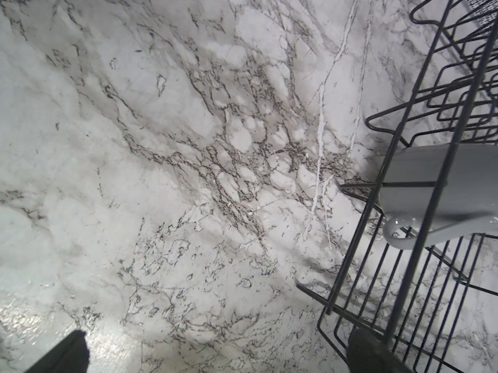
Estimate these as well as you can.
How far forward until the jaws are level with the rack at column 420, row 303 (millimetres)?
194 millimeters ahead.
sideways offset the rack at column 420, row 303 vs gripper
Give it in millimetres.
That's 282 millimeters to the right.
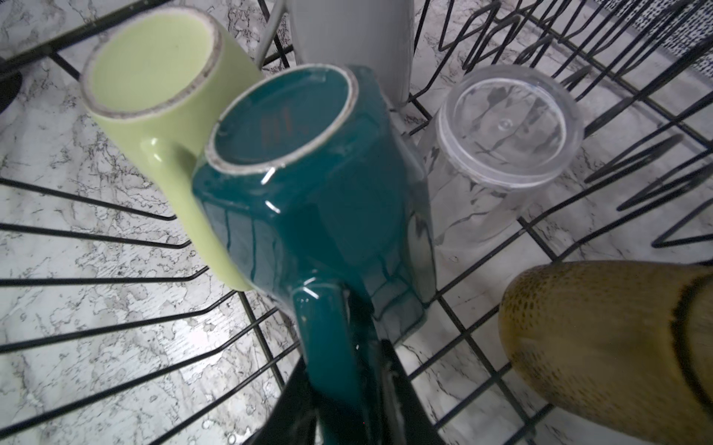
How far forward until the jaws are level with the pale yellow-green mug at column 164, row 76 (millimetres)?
38 millimeters ahead.
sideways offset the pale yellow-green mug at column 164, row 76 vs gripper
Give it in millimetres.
That's 67 millimeters to the left.
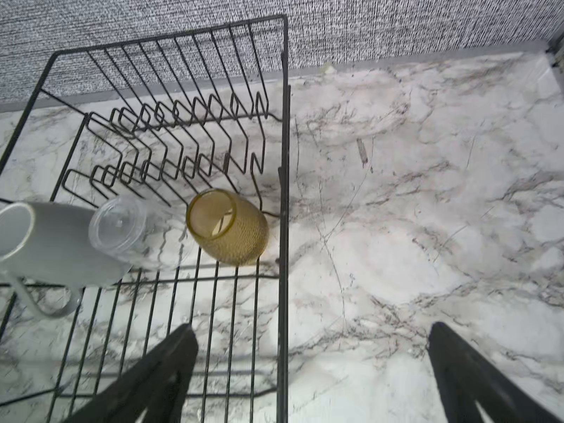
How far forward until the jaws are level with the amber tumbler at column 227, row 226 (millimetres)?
123 millimeters ahead.
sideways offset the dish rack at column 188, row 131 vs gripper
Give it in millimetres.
That's 219 millimeters to the left.
